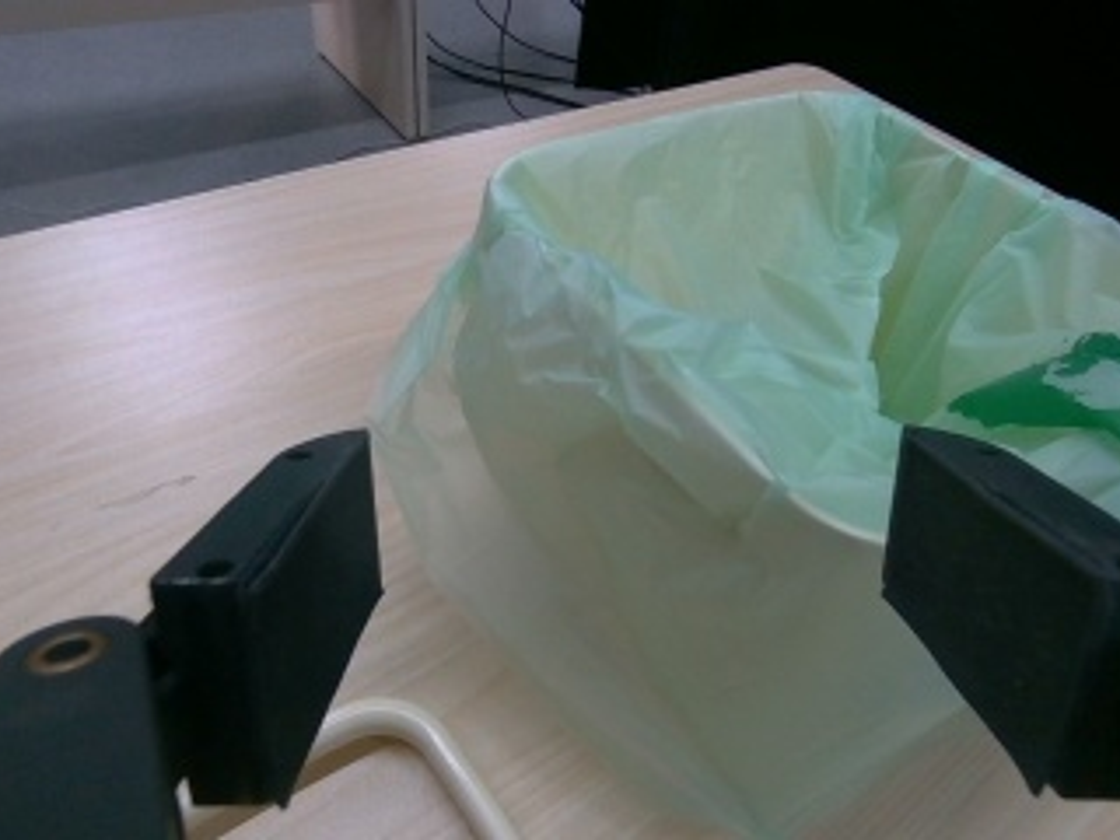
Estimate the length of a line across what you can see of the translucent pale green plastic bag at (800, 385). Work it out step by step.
Actual size ≈ 22.8 cm
Edges: (518, 655), (1019, 177)
Size in the image = √((1019 − 518)² + (655 − 177)²) = 692 px
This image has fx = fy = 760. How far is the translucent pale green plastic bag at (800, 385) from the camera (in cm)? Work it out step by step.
Depth = focal length × actual size / size in the image = 760 × 22.8 / 692 = 25.0 cm
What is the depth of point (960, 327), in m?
0.24
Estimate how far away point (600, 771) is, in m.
0.24
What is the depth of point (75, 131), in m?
1.67
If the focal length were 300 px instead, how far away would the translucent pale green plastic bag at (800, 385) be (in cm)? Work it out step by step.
Depth = focal length × actual size / size in the image = 300 × 22.8 / 692 = 9.9 cm
